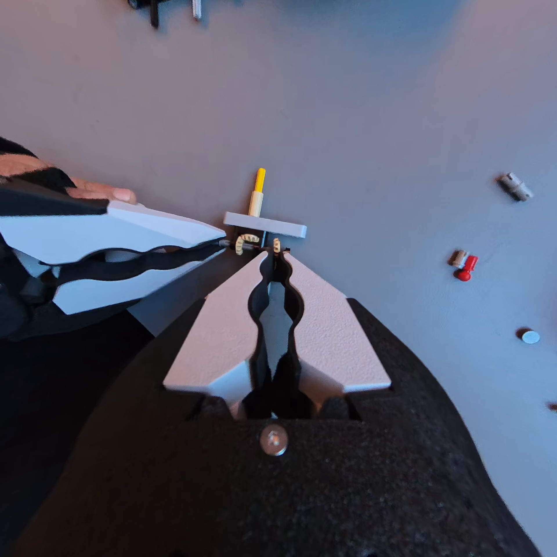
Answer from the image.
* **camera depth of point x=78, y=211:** 108 millimetres
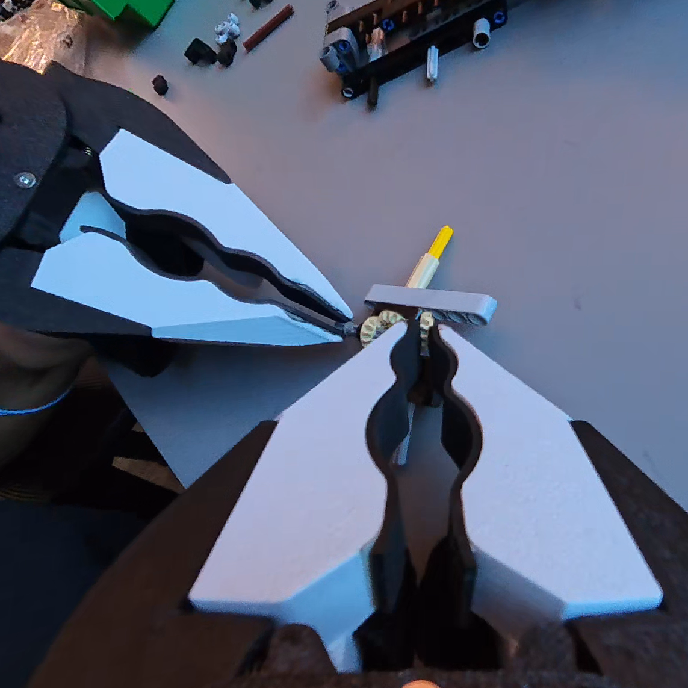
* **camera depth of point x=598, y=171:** 159 millimetres
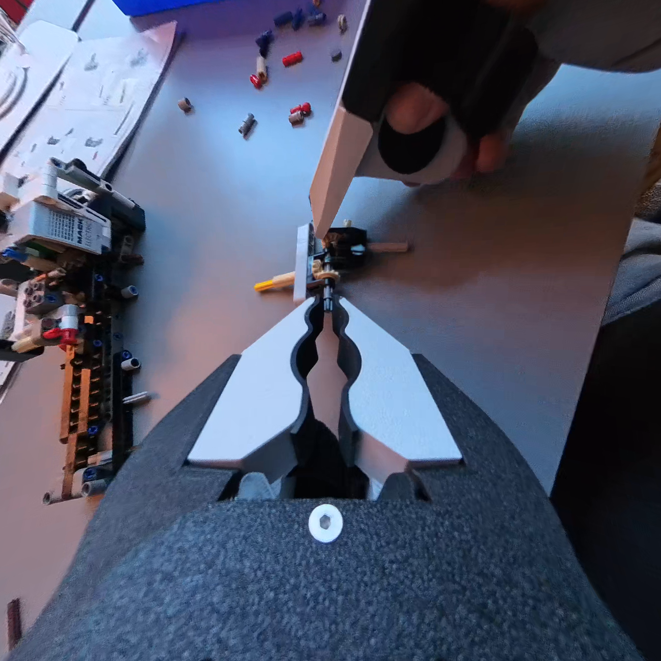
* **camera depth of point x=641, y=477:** 103 millimetres
